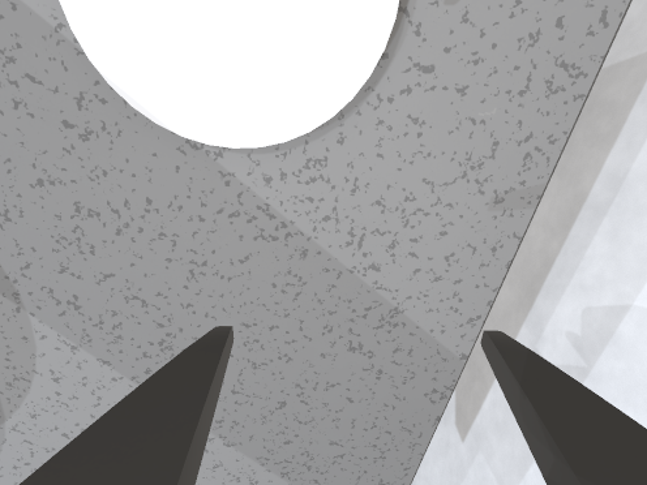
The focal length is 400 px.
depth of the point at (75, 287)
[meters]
0.155 m
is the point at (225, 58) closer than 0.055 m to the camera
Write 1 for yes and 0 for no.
0
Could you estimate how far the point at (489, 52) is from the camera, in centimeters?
12.3 cm
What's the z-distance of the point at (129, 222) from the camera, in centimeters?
14.4 cm
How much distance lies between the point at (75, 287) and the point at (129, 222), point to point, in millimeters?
38 mm
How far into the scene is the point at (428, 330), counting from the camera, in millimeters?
168 mm
